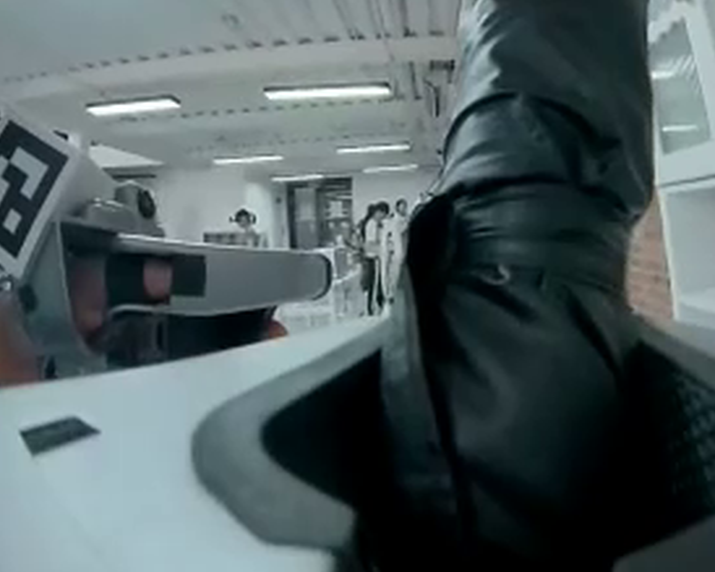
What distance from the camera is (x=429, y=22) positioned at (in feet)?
9.195

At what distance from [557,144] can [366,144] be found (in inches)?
170.96

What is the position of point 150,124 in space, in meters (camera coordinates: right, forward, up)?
(-2.552, 4.557, 1.661)

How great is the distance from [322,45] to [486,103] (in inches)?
145.83

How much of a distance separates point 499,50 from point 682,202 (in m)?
0.836

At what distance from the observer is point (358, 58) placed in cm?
316.2

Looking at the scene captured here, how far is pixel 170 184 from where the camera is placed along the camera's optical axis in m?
5.171

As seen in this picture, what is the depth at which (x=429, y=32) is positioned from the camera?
3.001 metres

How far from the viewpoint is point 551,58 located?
8.0 cm

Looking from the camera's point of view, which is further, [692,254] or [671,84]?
[692,254]

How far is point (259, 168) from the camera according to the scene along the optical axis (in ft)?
15.506

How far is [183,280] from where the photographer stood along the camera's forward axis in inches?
7.35

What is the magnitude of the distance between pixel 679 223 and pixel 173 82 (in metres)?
4.215

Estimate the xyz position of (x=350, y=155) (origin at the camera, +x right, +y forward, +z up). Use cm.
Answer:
(-11.7, 420.3, 135.2)

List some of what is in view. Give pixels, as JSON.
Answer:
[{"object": "umbrella", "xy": [525, 254]}]

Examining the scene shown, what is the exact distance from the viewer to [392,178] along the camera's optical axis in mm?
4121

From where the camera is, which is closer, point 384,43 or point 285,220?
point 384,43

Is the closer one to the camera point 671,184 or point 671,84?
point 671,84
